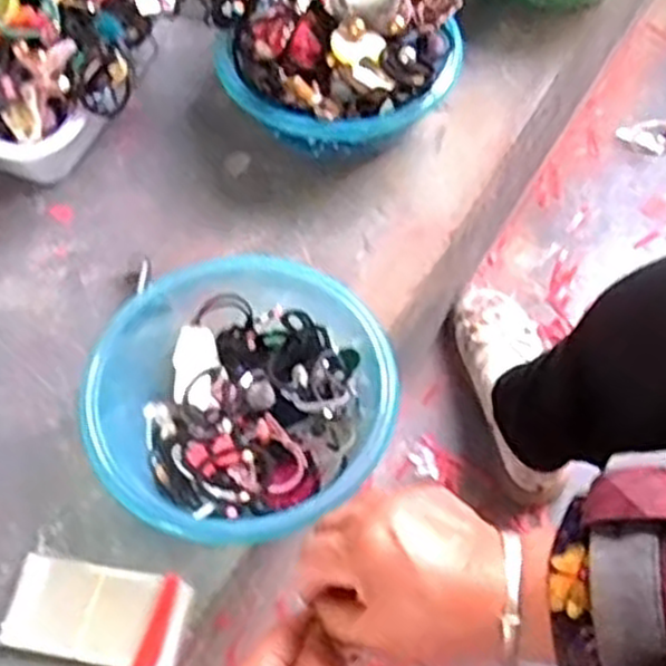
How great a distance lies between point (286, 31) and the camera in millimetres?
788

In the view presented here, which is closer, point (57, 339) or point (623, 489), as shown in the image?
point (623, 489)

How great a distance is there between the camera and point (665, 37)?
1219 mm

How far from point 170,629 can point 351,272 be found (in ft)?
1.11

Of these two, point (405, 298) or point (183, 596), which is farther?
point (405, 298)

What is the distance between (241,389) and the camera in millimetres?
676

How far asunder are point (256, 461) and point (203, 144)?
0.35m

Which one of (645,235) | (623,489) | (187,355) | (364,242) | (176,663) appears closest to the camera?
(623,489)

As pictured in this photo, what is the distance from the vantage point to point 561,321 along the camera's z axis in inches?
38.25

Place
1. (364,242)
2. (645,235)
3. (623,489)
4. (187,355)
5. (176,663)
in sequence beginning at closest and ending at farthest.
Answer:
1. (623,489)
2. (176,663)
3. (187,355)
4. (364,242)
5. (645,235)

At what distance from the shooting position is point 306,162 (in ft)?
2.78

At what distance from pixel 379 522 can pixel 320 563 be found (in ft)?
0.12

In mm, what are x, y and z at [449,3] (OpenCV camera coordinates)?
(108, -304, 809)

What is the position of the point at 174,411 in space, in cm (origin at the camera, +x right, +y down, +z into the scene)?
(-12.5, 6.2, 68.6)

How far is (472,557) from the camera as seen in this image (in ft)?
1.30

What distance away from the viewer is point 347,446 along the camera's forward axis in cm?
67.3

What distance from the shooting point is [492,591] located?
0.39 metres

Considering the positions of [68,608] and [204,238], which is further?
[204,238]

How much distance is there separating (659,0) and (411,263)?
73.0cm

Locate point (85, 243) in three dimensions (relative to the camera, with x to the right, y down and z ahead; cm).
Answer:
(-22.3, -8.0, 79.1)

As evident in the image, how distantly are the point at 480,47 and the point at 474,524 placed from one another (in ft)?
2.10

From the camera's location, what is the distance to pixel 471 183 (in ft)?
2.75

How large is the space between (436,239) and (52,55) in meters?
0.37
